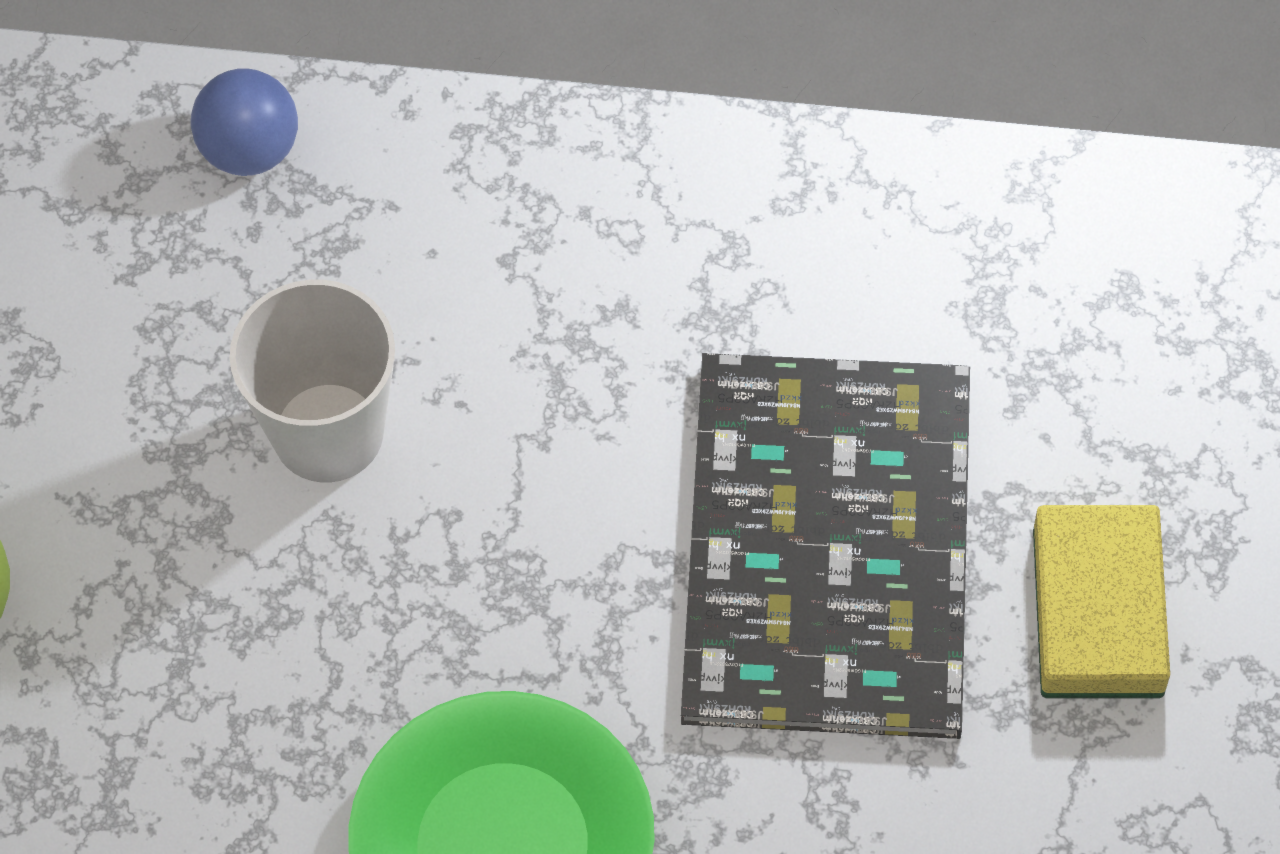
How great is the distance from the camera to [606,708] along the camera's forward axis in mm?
1846

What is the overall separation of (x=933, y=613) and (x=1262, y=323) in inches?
9.71

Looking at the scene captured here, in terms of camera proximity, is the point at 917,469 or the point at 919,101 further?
the point at 919,101

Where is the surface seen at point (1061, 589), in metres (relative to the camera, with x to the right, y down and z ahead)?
(0.209, 0.081, 1.842)

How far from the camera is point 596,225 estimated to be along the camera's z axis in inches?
77.56

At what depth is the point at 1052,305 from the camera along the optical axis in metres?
1.945

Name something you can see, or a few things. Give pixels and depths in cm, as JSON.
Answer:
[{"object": "ball", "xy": [244, 122], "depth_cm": 194.0}, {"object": "cup", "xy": [317, 375], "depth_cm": 191.7}]

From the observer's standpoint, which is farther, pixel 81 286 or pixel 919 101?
pixel 919 101

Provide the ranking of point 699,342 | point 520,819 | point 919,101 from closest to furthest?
point 520,819 → point 699,342 → point 919,101

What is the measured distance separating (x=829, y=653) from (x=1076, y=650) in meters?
0.122

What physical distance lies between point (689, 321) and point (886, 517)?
15.6cm

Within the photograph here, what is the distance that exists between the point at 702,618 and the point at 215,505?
0.848ft

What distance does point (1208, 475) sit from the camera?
6.231ft

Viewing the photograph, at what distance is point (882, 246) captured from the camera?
6.437ft

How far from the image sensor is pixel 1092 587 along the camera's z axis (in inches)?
72.52

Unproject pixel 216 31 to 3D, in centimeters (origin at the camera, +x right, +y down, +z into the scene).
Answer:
(-34.0, -31.7, 297.8)

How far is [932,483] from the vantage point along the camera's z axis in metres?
1.885

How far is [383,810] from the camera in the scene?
1809 mm
